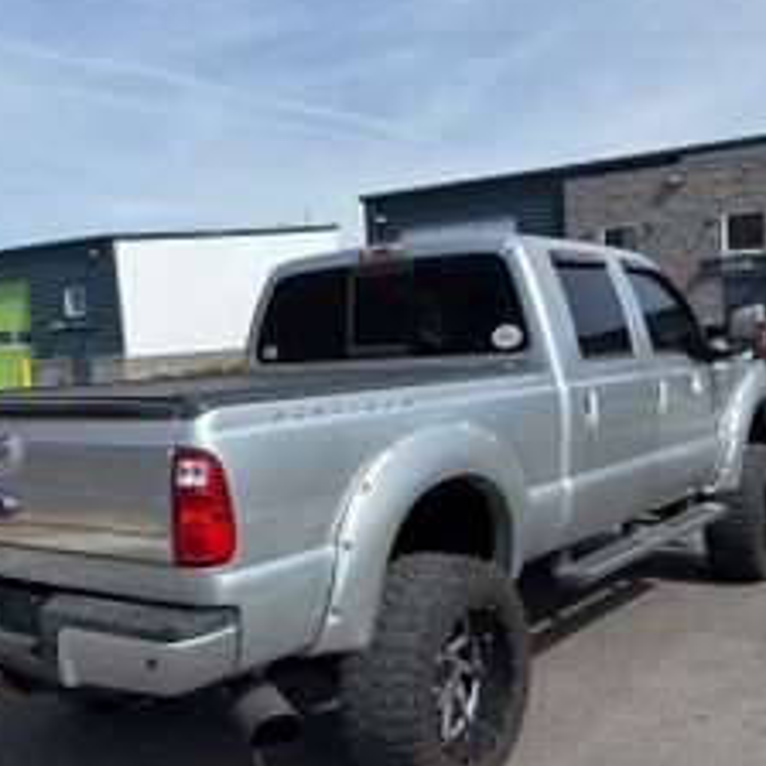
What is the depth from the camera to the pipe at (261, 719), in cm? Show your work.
Edge pixels: (230, 716), (301, 716)
Physical size parallel to the image plane ≈ 22.8 cm
Size in pixels = 301 - 230 = 71 px
Focal length ≈ 1030 px
Distance from the camera = focal length × physical size / size in pixels = 1030 × 22.8 / 71 = 330.8 cm
